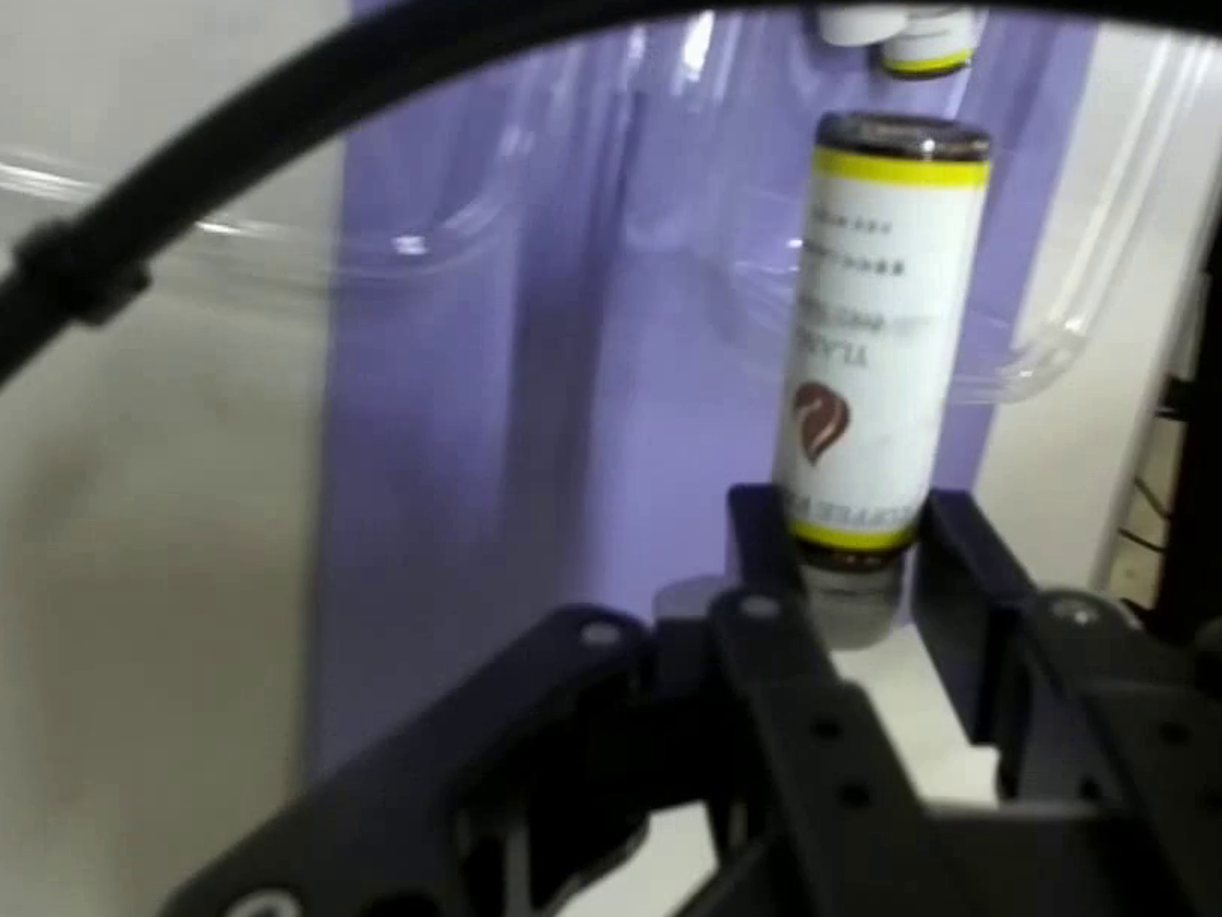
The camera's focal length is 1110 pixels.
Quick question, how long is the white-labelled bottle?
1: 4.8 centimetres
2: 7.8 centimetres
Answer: 2
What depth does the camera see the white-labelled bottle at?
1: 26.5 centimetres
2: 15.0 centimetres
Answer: 2
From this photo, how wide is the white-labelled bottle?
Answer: 2.3 centimetres
